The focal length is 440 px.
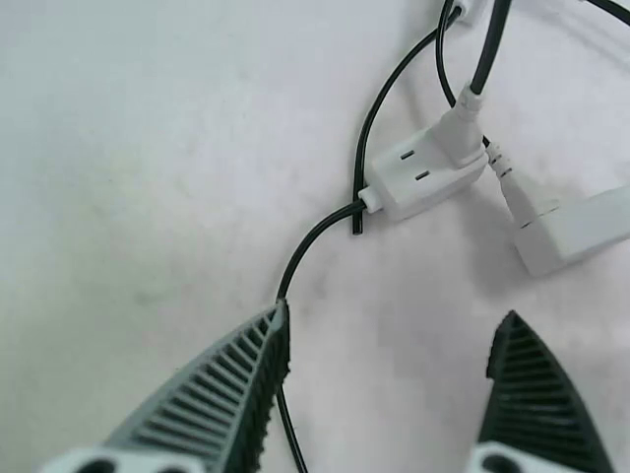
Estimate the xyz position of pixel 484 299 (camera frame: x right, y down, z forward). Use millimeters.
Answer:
(73, 26, 191)

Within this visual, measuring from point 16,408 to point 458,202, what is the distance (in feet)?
0.70

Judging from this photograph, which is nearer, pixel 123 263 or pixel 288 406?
pixel 288 406

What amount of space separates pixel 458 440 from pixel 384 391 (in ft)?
0.11

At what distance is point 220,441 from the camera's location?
0.252ft

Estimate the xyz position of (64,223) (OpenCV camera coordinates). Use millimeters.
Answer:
(-120, -7, 215)

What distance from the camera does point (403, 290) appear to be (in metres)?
0.20

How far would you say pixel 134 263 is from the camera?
0.21 meters

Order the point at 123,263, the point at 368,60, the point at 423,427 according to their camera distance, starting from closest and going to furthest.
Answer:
the point at 423,427 < the point at 123,263 < the point at 368,60

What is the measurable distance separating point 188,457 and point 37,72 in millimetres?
250

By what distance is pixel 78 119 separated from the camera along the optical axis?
232 millimetres

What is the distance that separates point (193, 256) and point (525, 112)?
0.17 metres

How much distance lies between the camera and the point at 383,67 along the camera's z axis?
0.23m

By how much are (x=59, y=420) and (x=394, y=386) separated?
140mm

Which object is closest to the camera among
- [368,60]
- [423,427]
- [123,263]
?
[423,427]

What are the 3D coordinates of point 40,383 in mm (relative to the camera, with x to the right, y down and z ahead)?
(-118, 63, 192)

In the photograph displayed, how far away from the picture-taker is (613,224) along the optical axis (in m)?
0.17

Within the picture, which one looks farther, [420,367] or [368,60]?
[368,60]

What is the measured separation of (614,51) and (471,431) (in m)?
0.20

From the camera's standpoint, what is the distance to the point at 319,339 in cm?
19.0

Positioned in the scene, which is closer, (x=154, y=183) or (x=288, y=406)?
(x=288, y=406)

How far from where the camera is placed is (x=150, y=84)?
23.6cm

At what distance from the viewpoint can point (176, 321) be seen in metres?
0.20
